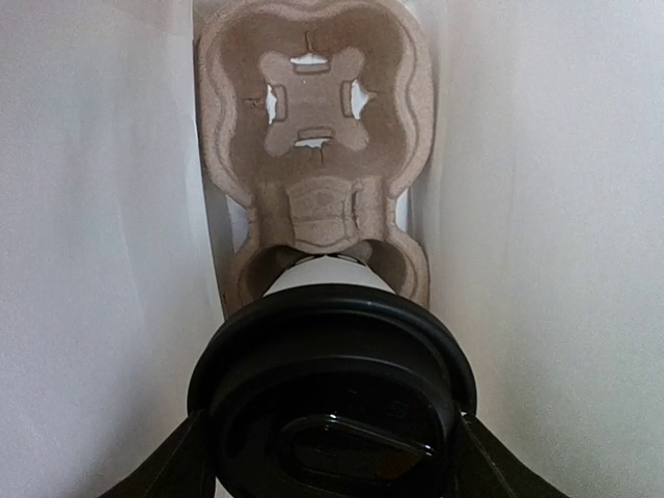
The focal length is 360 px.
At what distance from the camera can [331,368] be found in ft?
0.24

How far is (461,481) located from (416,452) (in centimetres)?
1.4

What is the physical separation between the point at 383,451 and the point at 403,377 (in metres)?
0.02

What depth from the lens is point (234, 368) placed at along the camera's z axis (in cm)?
8.2

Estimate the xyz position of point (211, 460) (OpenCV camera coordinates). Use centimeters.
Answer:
(-2.9, 5.5, 7.7)

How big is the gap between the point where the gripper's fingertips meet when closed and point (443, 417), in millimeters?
35

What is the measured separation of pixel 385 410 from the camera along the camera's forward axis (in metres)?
0.08

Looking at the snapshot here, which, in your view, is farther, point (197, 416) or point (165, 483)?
point (197, 416)

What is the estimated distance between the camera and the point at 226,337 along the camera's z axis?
0.09 m

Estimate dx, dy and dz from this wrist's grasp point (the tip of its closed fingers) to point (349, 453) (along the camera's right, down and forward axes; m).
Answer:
(0.005, -0.001, -0.015)

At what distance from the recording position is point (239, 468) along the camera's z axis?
77 mm

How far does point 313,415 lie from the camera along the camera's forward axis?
0.08m

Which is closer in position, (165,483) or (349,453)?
(165,483)

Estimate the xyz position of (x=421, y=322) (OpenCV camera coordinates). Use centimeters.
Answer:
(2.5, 1.9, 8.7)

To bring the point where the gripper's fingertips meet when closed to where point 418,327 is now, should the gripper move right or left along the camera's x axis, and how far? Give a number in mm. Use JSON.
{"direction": "right", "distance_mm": 23}

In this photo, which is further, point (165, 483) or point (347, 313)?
point (347, 313)

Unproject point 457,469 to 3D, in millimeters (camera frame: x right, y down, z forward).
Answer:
(33, 54, 72)

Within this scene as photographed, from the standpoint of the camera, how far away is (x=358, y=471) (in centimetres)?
8.0

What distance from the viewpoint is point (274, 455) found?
0.08 metres

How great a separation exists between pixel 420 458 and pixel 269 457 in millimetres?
37

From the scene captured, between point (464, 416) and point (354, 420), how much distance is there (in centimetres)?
2.8

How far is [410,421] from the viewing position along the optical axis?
76 mm

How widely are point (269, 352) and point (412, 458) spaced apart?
0.04m

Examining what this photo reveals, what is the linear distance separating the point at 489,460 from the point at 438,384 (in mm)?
22
